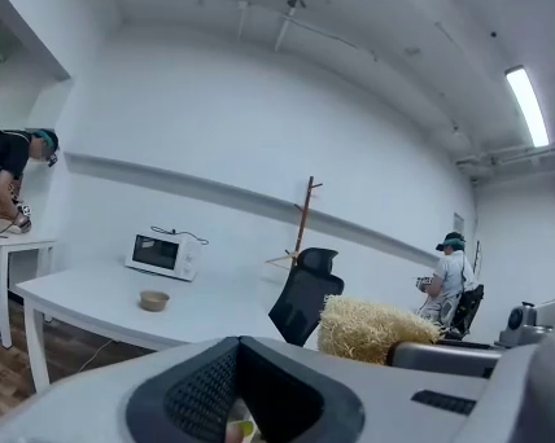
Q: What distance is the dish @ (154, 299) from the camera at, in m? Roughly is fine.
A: about 0.56 metres
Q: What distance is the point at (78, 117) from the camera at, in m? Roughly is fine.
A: about 1.07 metres
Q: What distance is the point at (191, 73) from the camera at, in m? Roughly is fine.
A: about 1.44 metres
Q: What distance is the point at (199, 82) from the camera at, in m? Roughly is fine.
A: about 1.46 metres
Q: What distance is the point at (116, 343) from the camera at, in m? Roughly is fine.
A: about 1.02 metres
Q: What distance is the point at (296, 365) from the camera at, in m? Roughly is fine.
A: about 0.07 metres
